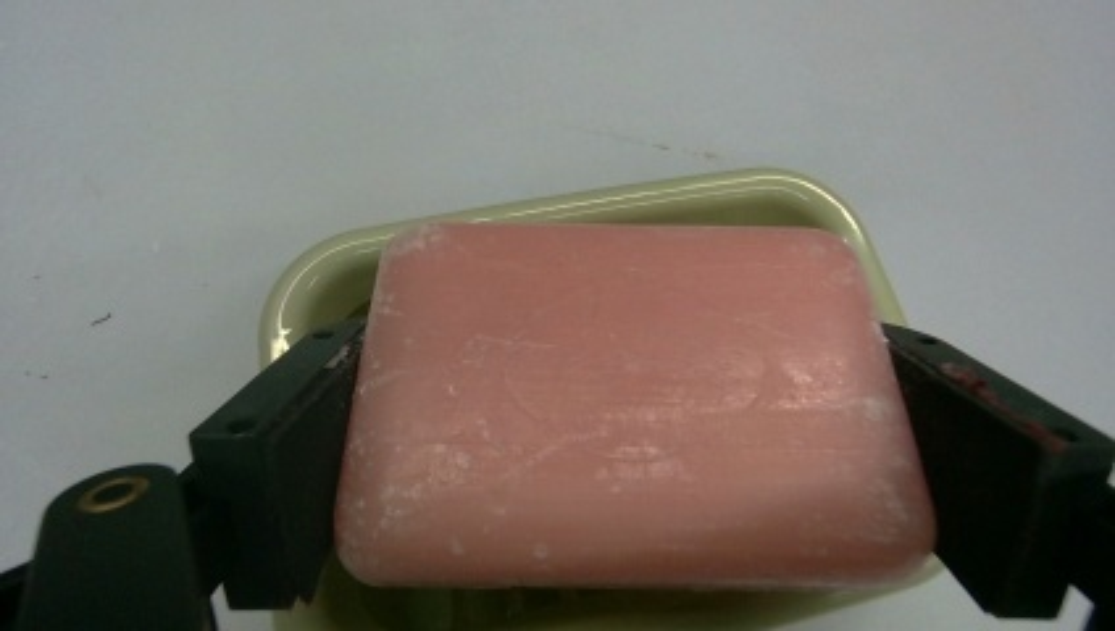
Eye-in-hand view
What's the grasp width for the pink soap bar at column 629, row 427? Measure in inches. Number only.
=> 1.9
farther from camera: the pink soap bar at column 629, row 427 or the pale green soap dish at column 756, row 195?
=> pale green soap dish
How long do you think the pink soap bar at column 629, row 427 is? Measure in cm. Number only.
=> 7.2
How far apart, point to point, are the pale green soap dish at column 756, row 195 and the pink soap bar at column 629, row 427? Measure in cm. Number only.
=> 7.2
